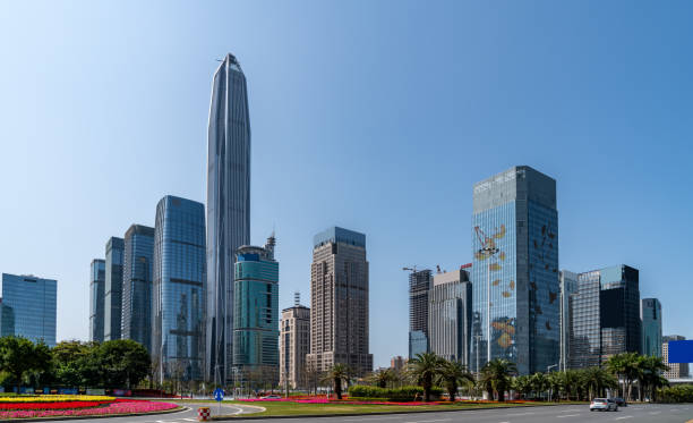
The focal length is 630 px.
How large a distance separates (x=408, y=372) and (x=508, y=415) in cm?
2919

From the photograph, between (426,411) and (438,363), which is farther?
(438,363)

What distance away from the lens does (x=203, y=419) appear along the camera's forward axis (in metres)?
43.0

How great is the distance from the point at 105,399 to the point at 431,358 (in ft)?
126

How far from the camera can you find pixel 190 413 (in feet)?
180

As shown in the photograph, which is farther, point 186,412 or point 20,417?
point 186,412

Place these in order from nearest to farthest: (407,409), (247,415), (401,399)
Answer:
(247,415)
(407,409)
(401,399)

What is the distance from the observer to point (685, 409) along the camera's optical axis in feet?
226

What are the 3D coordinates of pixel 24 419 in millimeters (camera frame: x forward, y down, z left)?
(42875, 14142, 21986)

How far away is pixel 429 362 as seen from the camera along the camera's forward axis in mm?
78312

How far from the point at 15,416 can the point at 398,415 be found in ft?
90.5

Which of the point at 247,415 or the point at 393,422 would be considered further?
the point at 247,415

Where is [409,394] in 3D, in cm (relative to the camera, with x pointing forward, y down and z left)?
(7975, 2314, -798)

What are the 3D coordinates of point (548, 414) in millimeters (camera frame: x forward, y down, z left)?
(52906, 17070, -17022)

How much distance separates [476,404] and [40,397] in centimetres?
4711

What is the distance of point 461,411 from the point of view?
6091 cm

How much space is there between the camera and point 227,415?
4822 cm

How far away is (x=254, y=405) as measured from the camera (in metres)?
74.4

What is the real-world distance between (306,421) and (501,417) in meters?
15.4

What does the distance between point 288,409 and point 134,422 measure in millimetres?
17563

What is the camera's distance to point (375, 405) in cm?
6756

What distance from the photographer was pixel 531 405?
7950cm

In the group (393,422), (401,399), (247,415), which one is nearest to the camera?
(393,422)
